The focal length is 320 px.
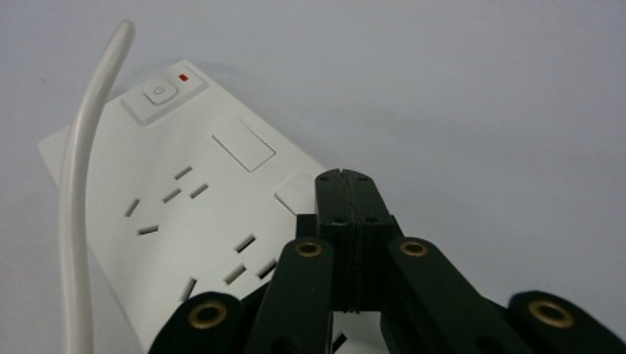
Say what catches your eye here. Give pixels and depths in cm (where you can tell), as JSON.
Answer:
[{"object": "white cable", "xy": [78, 183]}, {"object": "switch", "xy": [160, 93], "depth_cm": 15.9}]

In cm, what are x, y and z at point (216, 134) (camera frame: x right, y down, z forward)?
(-4.3, -1.8, 14.2)

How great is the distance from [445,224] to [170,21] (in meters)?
0.247

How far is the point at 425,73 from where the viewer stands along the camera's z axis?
0.622 ft

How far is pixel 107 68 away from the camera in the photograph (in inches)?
4.65

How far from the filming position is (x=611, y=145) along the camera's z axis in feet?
0.493

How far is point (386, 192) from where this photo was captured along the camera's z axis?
0.147 m

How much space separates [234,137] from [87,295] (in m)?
0.077

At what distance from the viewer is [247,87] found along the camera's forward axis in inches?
7.74

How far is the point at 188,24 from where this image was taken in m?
0.244

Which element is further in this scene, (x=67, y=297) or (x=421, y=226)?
(x=421, y=226)

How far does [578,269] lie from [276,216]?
11.6 centimetres

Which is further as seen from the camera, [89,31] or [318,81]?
[89,31]

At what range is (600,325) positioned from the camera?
5.2 centimetres

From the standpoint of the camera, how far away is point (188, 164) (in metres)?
0.134

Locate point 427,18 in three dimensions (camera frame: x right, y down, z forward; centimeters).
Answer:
(7.9, -10.9, 22.0)

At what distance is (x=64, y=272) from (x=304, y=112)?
12.8cm
